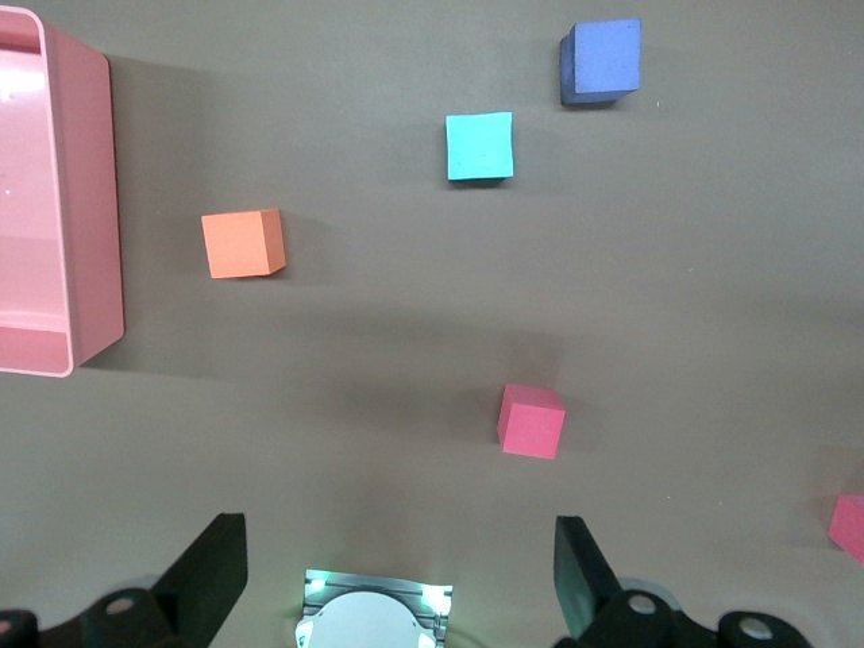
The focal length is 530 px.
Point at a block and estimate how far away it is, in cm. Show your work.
Position in the image: (245, 242)
Edge pixels: (206, 249), (283, 239)
Size in pixels = √((283 − 206)² + (249 − 239)²) = 78 px
Physical size ≈ 7.7 cm
Distance from the camera = focal length × physical size ÷ size in pixels = 530 × 7.7 ÷ 78 = 52.3 cm
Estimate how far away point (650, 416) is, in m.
0.62
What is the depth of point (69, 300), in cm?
49.0
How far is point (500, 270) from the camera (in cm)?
57.9
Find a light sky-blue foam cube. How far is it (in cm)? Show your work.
Position in the image: (478, 138)
Edge pixels: (478, 114), (481, 178)
Size in pixels = √((481 − 478)² + (178 − 114)²) = 64 px
Physical size ≈ 5.7 cm
Distance from the camera = focal length × physical size ÷ size in pixels = 530 × 5.7 ÷ 64 = 47.2 cm
